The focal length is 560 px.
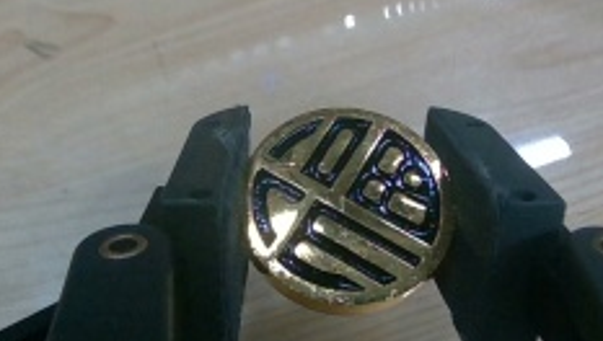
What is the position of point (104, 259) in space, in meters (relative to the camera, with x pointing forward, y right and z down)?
(0.069, -0.024, 0.011)

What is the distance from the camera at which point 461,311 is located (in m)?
0.085

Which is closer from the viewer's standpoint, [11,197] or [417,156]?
[417,156]

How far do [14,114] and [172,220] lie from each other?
94 millimetres

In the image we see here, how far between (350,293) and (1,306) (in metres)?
0.086

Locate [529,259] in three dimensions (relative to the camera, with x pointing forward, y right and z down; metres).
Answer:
(0.077, 0.031, 0.012)

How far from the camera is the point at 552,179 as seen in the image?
0.148m

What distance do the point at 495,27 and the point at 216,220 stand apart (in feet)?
0.420

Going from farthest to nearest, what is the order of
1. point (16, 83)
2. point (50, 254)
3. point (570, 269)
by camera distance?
1. point (16, 83)
2. point (50, 254)
3. point (570, 269)

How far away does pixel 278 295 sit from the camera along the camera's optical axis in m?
0.130

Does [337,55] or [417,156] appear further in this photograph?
[337,55]

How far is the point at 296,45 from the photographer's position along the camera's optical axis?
16.2cm

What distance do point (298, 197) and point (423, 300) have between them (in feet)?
0.186

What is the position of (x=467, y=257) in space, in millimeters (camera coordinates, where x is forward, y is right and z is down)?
(84, 24, 13)

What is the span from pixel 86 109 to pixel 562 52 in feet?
0.453

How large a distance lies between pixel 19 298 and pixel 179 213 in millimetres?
72

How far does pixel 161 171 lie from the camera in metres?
0.141

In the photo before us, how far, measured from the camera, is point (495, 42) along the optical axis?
0.167 meters

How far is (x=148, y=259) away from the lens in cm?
6.9

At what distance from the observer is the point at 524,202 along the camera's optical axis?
0.076 metres

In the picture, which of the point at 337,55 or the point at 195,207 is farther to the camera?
the point at 337,55

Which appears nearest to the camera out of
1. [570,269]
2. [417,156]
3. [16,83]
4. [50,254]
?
[570,269]

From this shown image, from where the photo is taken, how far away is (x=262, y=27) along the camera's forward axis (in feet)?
0.541
